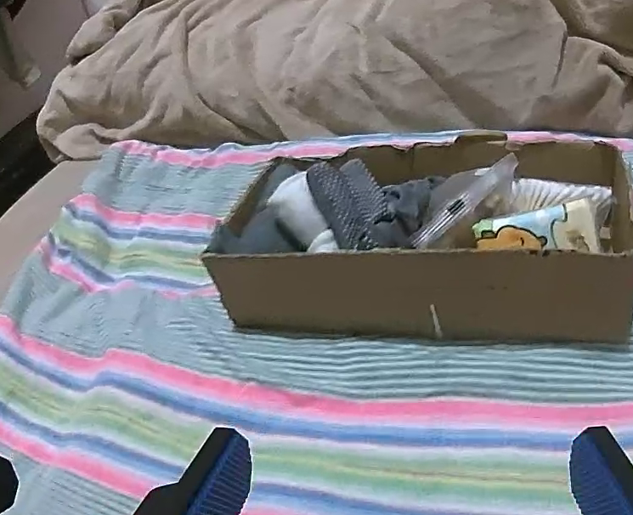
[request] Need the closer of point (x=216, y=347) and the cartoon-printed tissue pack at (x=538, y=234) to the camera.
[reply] cartoon-printed tissue pack at (x=538, y=234)
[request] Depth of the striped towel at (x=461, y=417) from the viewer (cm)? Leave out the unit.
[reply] 25.8
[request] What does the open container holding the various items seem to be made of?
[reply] It seems to be made of brown cardboard.
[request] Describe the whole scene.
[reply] An open box filled with dark and light fabric items, clear plastic packaging and a packet with a cartoon print sits on a striped cloth. Behind it is a rumpled tan blanket. The dark tips of a gripper show at the bottom edge of the photo.
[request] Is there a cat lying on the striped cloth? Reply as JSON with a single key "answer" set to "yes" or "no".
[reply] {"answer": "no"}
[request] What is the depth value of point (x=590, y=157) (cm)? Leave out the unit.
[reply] 30.9
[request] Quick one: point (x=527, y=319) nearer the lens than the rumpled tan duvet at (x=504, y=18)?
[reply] Yes.
